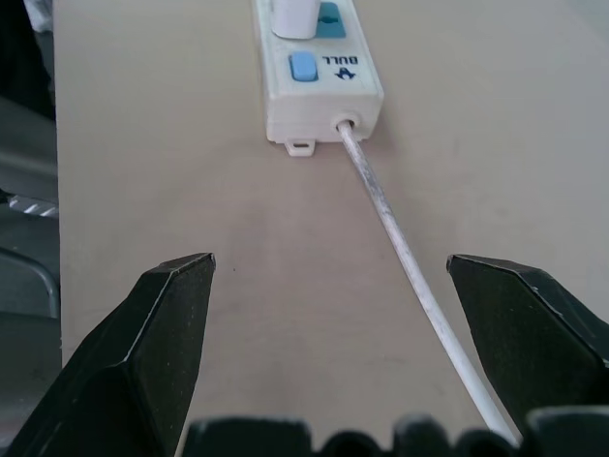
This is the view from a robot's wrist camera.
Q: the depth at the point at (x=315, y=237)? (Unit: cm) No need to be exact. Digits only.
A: 19
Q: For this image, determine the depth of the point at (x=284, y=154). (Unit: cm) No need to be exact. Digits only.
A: 21
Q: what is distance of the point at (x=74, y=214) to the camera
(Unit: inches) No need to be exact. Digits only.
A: 7
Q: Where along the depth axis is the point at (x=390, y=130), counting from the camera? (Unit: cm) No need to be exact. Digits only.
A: 22
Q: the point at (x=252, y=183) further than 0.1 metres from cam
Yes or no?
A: Yes
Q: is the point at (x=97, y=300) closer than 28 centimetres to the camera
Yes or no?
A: Yes
